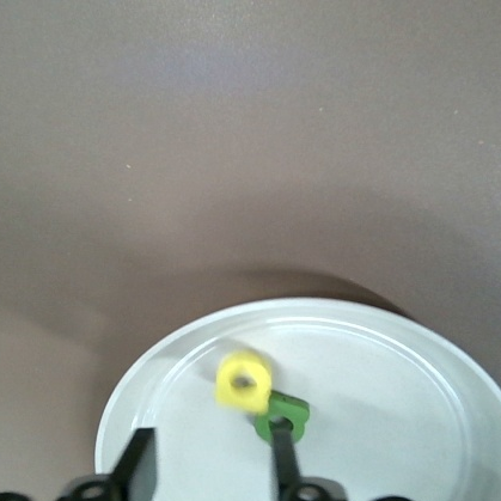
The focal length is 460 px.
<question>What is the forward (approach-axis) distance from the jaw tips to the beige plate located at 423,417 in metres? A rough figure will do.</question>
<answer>0.05 m</answer>
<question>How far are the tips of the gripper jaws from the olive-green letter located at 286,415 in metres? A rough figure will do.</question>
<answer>0.06 m</answer>
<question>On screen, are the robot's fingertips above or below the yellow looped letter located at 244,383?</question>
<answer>below</answer>
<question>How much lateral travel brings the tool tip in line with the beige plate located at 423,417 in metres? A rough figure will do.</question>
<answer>right 0.09 m</answer>
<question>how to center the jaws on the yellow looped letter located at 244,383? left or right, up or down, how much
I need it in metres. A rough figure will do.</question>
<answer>right 0.01 m, then up 0.01 m</answer>
